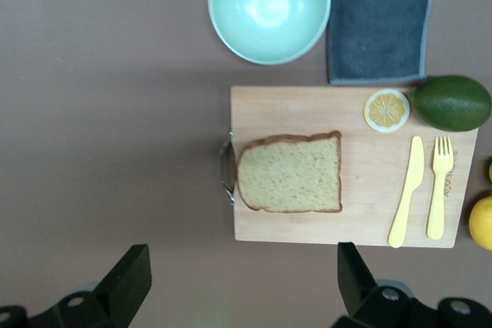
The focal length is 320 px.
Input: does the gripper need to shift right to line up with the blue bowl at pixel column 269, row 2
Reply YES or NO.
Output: YES.
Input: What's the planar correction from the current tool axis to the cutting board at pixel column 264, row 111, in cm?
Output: 1.3 cm to the right and 5.5 cm up.
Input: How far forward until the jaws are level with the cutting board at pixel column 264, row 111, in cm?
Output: Approx. 27.5 cm.
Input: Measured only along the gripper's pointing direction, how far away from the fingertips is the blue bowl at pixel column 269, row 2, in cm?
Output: Approx. 25.1 cm.
